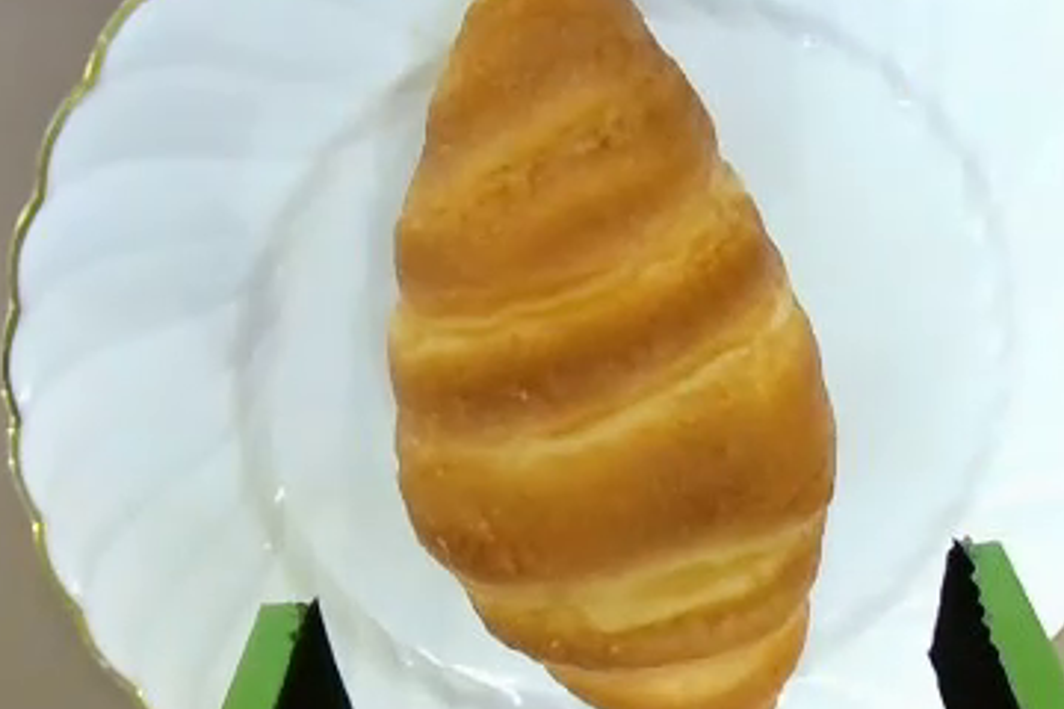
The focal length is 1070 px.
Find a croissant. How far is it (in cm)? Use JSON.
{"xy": [613, 441], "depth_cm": 14.6}
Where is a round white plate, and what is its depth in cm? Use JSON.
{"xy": [920, 78], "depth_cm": 17.3}
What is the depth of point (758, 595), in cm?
16.1
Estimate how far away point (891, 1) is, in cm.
16.7
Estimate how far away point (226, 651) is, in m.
0.188
